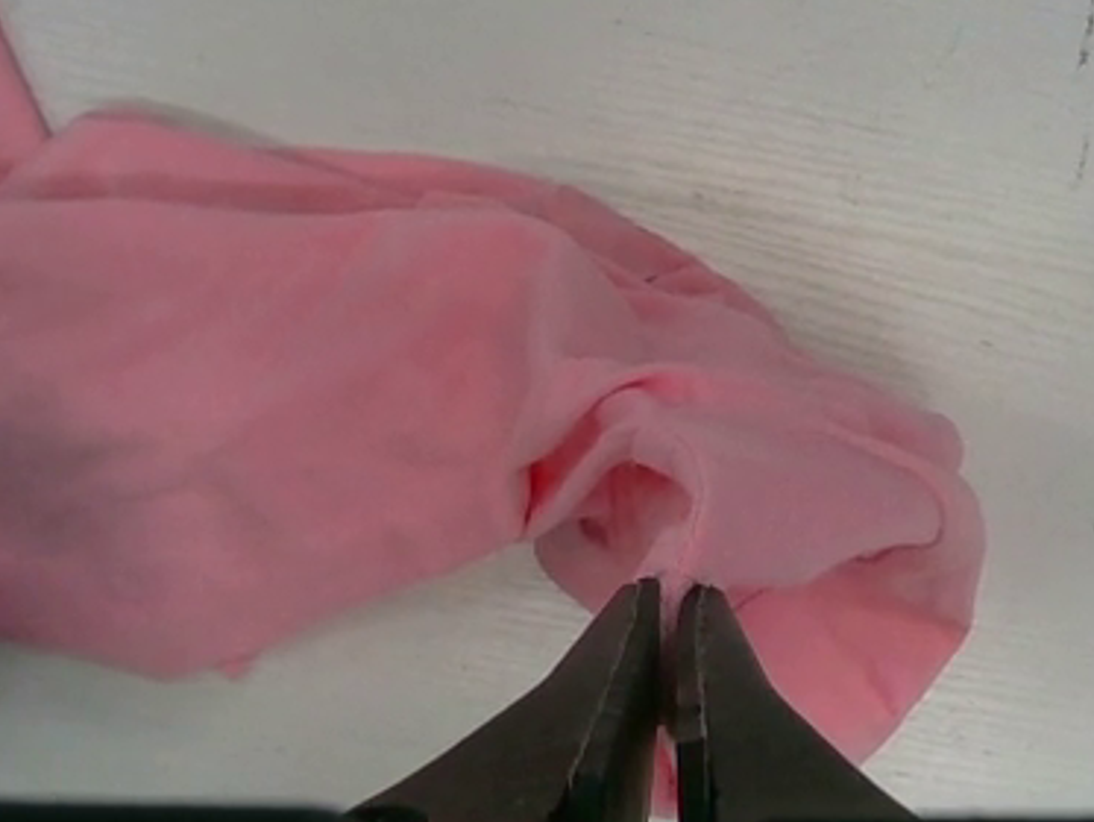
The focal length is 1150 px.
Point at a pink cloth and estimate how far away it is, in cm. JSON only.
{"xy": [212, 391], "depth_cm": 32.4}
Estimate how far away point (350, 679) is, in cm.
37.4
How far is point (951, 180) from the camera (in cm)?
34.7
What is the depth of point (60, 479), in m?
0.336
